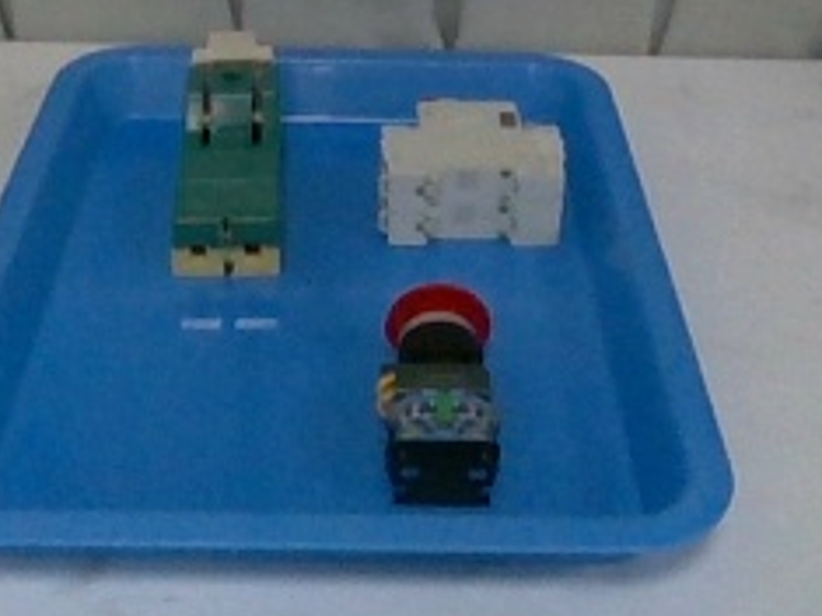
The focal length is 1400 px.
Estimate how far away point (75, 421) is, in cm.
49.8
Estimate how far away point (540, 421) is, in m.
0.500
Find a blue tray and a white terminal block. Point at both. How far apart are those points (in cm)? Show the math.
Blue tray: pixel (110, 404), depth ≈ 50.8 cm
White terminal block: pixel (470, 169), depth ≈ 58.1 cm
Offset across the image ≈ 16.1 cm
Depth offset = 58.1 - 50.8 = 7.3 cm
Total distance = √(offset across the image² + depth offset²) = √(16.1² + 7.3²) = 17.7 cm
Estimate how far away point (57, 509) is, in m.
0.462
